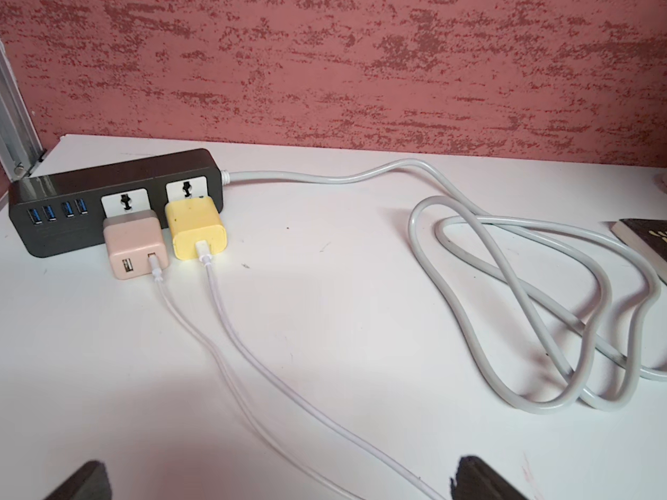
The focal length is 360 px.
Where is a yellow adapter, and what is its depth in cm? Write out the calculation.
Pixel: (198, 230)
Edge pixels: (170, 232), (221, 221)
Size in pixels = √((221 - 170)² + (232 - 221)²) = 52 px
True size ≈ 4.0 cm
Distance = focal length × true size / size in pixels = 360 × 4.0 / 52 = 27.7 cm
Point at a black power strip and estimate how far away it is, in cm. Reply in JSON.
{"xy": [117, 199], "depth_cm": 28.2}
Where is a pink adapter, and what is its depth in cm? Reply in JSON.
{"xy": [134, 246], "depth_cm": 26.6}
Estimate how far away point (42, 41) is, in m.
0.365
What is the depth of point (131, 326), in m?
0.250
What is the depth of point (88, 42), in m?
0.365
